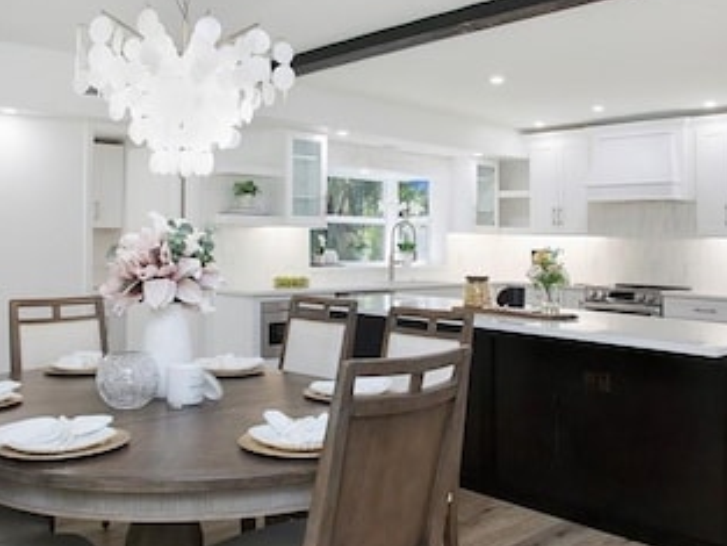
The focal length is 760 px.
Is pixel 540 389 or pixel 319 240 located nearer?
pixel 540 389

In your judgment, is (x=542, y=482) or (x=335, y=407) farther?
(x=542, y=482)

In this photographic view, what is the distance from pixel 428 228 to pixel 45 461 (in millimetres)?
5963

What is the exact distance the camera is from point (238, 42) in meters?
2.63

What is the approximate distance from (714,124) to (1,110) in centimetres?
522

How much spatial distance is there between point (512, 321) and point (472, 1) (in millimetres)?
1535

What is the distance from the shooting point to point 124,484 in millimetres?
1723

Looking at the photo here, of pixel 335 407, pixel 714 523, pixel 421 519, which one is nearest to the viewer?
pixel 335 407

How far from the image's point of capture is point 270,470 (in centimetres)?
180

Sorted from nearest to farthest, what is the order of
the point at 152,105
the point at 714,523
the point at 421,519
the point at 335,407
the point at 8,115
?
the point at 335,407
the point at 421,519
the point at 152,105
the point at 714,523
the point at 8,115

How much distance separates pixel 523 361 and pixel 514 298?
79cm

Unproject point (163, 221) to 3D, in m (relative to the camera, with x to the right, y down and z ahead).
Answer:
(-0.62, -0.16, 2.38)

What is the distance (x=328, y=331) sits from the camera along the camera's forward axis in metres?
3.24

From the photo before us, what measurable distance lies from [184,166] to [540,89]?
344cm

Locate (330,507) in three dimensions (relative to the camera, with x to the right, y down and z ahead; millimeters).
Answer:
(-67, 483, 1601)

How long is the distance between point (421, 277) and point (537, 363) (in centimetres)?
374

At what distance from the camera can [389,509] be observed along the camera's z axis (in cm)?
174

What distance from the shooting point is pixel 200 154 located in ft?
9.23

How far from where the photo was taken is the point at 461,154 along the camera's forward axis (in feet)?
23.4

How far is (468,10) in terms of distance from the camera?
359 centimetres

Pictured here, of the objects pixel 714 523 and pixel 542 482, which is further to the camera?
pixel 542 482

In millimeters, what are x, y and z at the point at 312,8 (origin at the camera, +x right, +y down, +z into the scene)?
(-248, -1289, 3654)

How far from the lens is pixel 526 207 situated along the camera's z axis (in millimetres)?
7599
